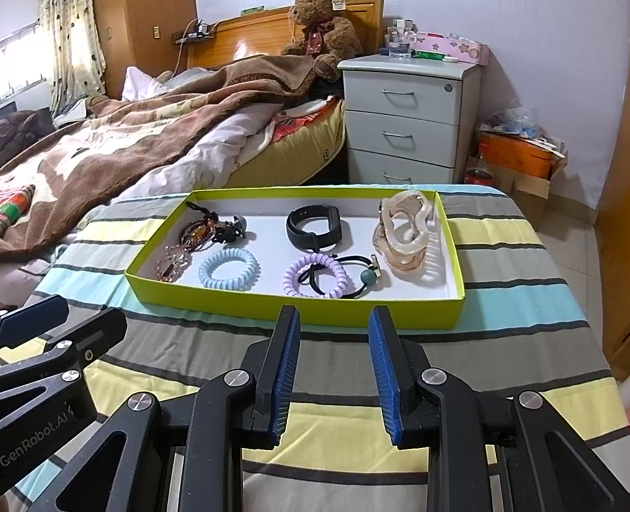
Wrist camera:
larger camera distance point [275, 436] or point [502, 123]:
Point [502, 123].
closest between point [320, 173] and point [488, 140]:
Point [488, 140].
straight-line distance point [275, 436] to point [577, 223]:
1476 millimeters.
